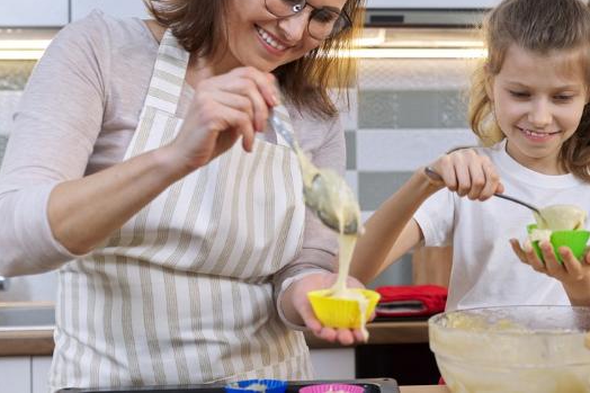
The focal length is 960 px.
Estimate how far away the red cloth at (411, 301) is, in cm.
212.9
